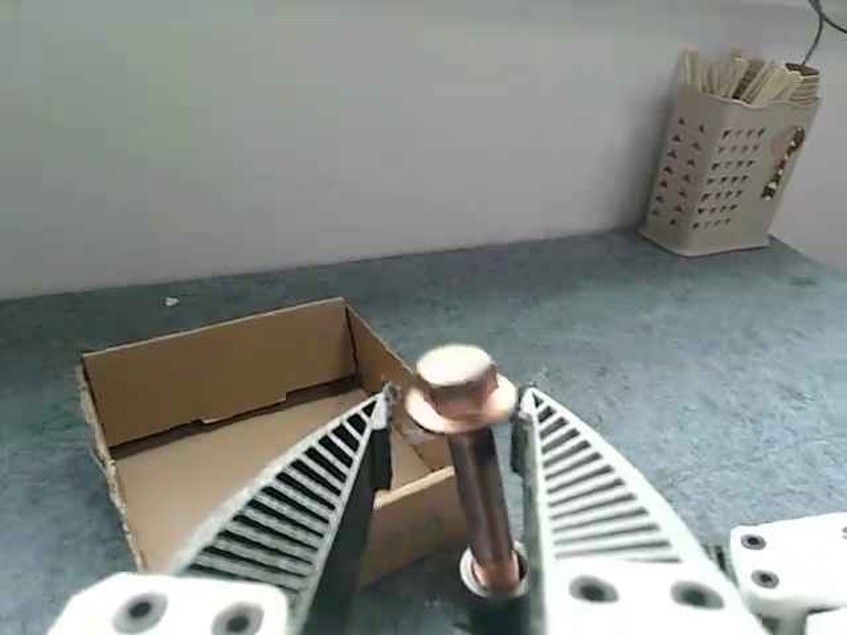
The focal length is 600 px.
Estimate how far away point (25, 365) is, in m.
0.37
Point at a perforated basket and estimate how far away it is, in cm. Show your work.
Location: (728, 160)
Endpoints: (704, 254), (746, 105)
Span in the image = sqrt((746 - 704)**2 + (254 - 105)**2) = 155 px
Actual span ~ 15.6 cm
Distance from the camera = focal length * actual span / span in the image = 600 * 15.6 / 155 = 60.4 cm
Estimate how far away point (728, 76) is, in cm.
59.2
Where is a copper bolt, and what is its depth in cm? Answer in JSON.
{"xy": [463, 437], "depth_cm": 10.8}
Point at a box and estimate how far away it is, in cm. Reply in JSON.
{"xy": [211, 371], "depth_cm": 33.6}
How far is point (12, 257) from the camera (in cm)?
42.2
